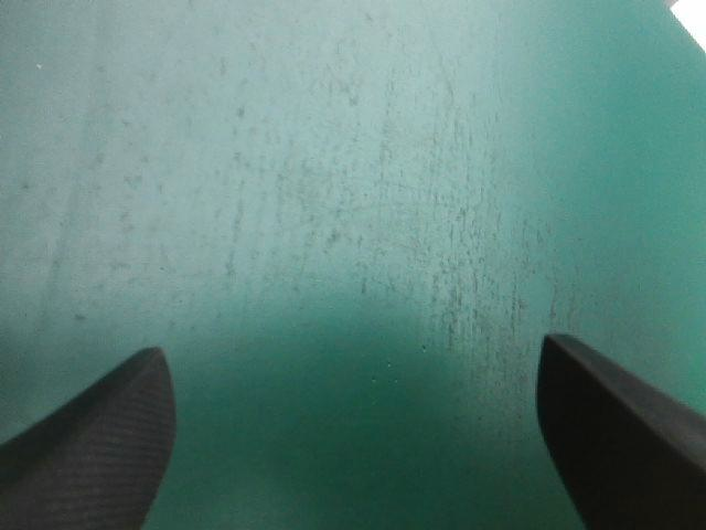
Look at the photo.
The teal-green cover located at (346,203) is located 0.185 m from the end effector's fingertips.
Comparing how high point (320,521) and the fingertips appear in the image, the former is lower.
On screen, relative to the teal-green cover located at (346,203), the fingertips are lower.
